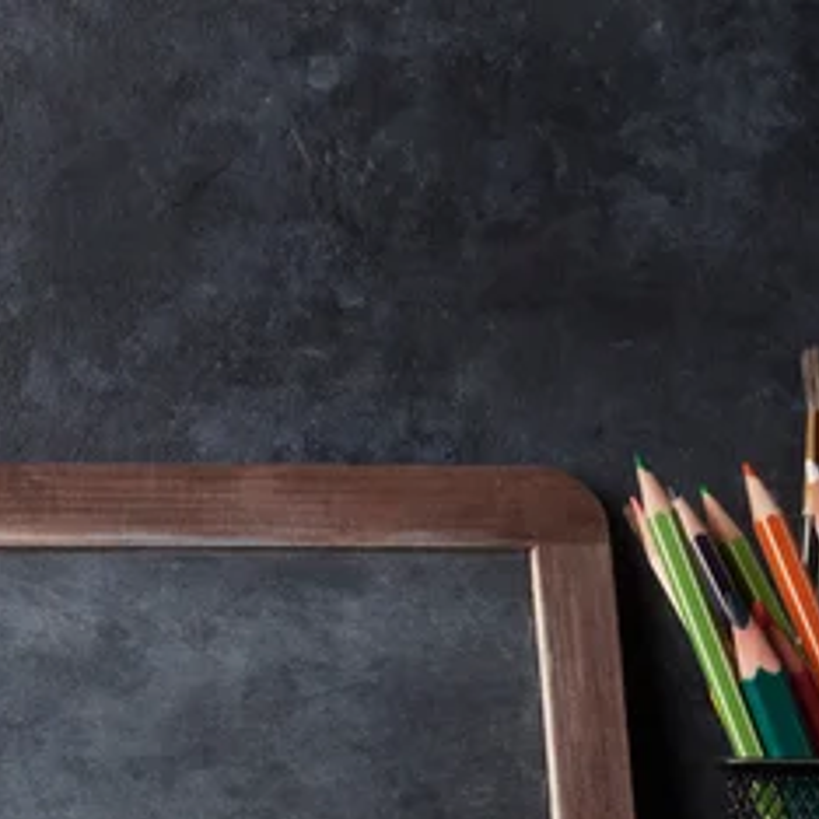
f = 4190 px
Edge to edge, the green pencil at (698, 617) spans 7 millimetres.
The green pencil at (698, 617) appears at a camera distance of 941 millimetres.
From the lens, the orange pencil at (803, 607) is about 932 millimetres away.
